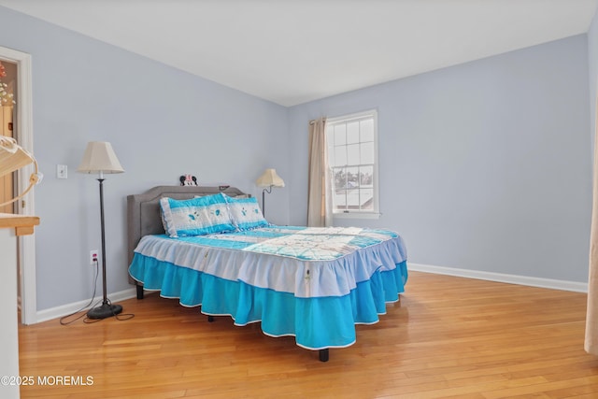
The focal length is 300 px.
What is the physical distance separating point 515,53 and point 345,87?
6.55 ft

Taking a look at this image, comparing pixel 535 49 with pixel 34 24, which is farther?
pixel 535 49

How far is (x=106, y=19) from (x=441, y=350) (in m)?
3.69

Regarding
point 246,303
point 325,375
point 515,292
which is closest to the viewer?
point 325,375

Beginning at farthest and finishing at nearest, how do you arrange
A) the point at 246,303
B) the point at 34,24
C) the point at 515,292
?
the point at 515,292 → the point at 34,24 → the point at 246,303

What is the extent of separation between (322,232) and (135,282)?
6.52 feet

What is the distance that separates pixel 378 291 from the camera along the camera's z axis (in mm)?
2371

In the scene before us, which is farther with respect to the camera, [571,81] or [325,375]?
[571,81]

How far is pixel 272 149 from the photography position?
4.97m

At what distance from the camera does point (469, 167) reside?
3664 mm

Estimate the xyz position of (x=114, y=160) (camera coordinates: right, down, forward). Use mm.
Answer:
(-1600, -340, 2641)

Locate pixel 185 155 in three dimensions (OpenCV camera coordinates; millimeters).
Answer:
(-1375, -532, 3689)

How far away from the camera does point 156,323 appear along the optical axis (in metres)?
2.50

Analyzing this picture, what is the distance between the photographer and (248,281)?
2115 mm

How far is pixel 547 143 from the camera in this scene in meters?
3.22

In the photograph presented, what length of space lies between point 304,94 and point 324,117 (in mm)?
464

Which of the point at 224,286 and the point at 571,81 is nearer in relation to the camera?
the point at 224,286

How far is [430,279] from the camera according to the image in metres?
3.61

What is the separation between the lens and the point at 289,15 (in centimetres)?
262

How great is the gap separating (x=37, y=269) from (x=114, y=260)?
24.0 inches

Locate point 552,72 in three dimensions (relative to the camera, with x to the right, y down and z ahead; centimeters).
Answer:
(265, -133, 318)

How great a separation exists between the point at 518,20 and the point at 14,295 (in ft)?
12.8

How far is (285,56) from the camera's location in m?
3.39
